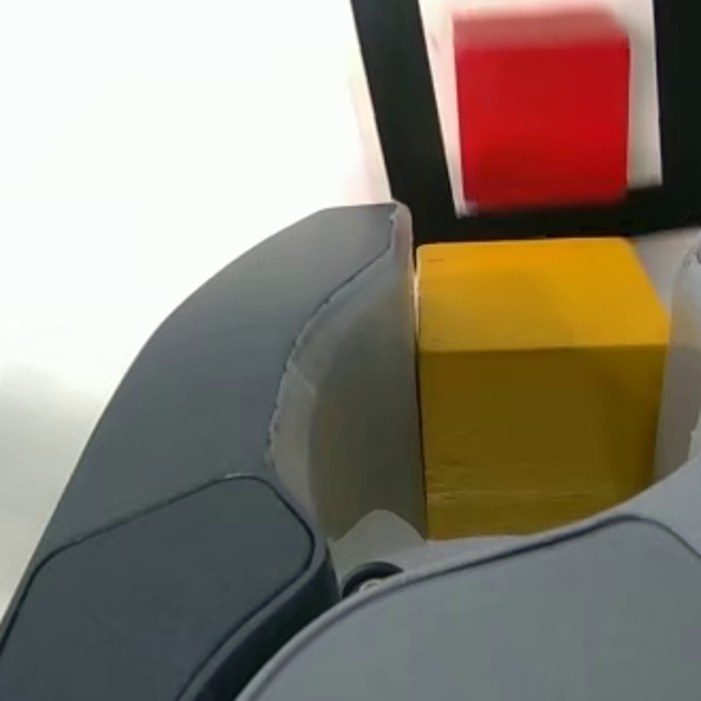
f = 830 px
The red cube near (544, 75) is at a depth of 19.4 cm.
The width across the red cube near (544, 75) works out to 4.1 cm.
